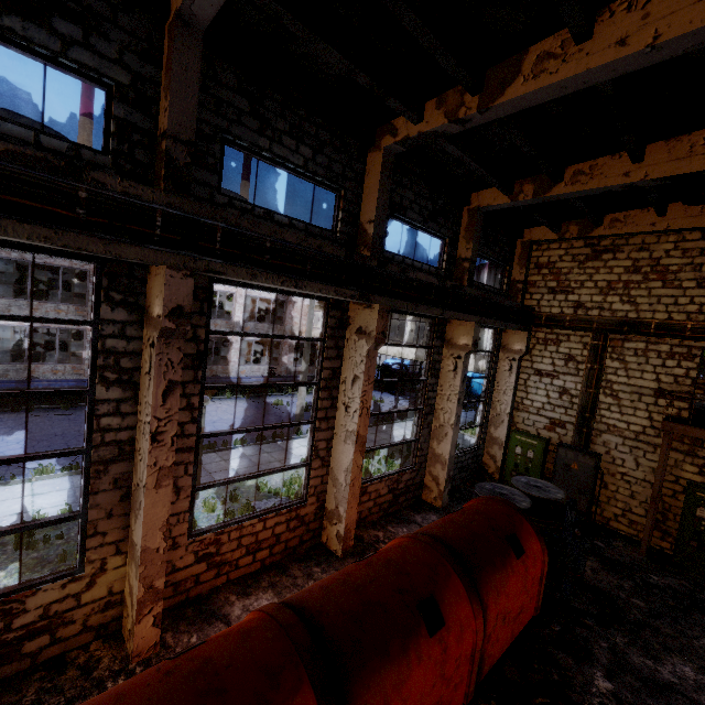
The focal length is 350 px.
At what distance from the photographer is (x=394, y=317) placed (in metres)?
24.2

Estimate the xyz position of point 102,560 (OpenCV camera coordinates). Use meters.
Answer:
(-4.22, 3.52, 5.97)

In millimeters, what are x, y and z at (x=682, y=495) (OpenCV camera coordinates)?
(10303, 4455, 11008)

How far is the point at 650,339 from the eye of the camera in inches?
460

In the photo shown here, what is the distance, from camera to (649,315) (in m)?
11.7

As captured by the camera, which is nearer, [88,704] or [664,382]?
[88,704]

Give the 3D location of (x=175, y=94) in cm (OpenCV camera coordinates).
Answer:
(-264, -386, 526)

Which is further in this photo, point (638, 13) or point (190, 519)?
point (190, 519)

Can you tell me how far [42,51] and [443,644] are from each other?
388 inches

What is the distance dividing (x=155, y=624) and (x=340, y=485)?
4.40 m

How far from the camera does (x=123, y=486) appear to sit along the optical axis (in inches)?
237

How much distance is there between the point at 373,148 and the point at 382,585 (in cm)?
893

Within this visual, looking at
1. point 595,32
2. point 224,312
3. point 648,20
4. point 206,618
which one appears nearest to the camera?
point 648,20

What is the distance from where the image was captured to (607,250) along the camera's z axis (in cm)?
1262

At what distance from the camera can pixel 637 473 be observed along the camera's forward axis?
38.8 feet

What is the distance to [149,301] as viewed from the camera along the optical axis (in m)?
5.68

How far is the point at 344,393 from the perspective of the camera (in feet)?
29.2

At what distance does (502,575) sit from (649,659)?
153 inches

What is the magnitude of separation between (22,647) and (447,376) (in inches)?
438

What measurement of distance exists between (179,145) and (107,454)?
16.5ft

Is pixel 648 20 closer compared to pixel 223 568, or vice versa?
pixel 648 20

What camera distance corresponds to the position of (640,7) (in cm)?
478

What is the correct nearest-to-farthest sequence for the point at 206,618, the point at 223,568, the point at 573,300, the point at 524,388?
the point at 206,618, the point at 223,568, the point at 573,300, the point at 524,388
